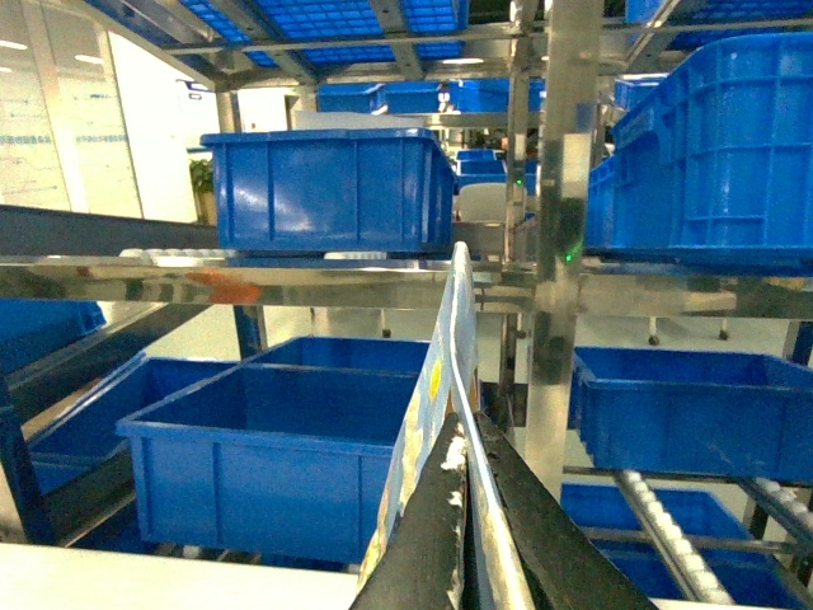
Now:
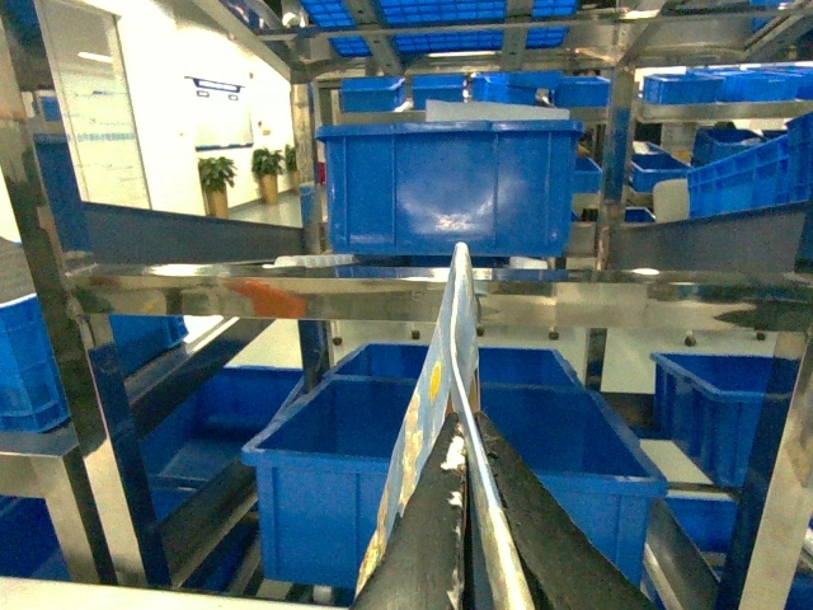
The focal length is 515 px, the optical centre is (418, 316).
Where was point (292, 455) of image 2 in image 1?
[162, 427]
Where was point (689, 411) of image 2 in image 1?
[583, 399]
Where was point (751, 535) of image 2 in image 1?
hidden
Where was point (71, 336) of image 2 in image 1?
out of view
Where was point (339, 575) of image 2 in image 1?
[203, 535]
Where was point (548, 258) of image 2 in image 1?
[406, 252]
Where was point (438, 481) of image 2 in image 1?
on the gripper
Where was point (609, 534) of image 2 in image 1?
hidden
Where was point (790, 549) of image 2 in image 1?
hidden
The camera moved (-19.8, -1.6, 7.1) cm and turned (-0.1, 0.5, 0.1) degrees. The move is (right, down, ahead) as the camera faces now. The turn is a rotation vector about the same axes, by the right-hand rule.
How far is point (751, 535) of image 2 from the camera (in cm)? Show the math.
Match in image 1: hidden, so can't triangulate
Depth by eye: about 45.5 cm
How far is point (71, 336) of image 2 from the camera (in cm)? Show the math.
Match in image 1: out of view, so can't triangulate
Depth by eye: about 47.8 cm
